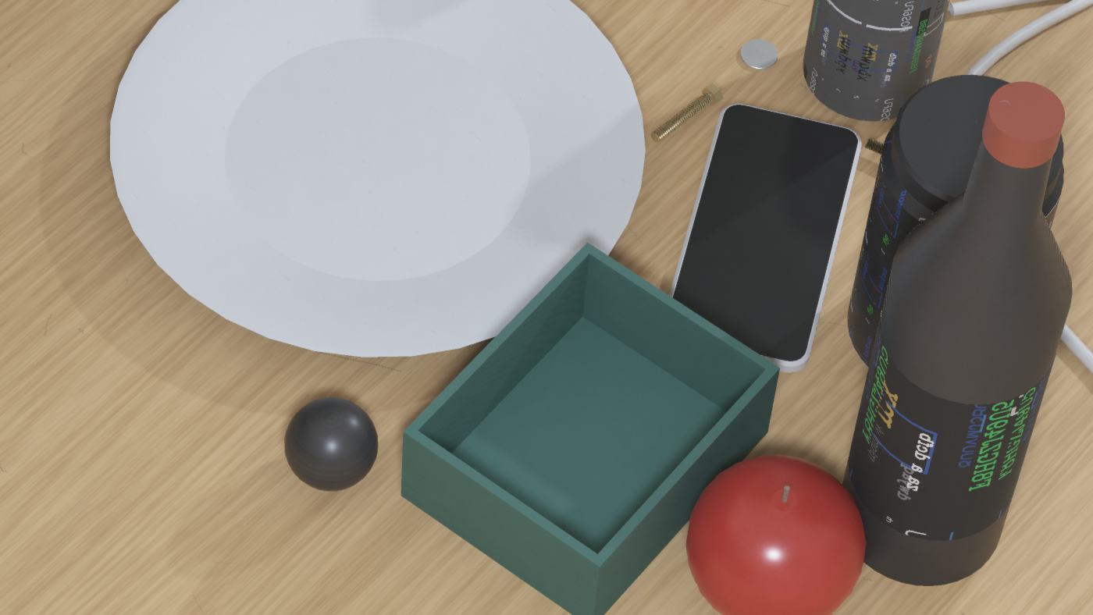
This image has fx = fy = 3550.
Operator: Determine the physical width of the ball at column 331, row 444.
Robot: 0.04 meters
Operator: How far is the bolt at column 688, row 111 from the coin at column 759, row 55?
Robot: 0.06 meters
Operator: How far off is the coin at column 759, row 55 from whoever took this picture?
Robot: 1.78 meters
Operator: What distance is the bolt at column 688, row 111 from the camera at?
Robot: 1.75 meters
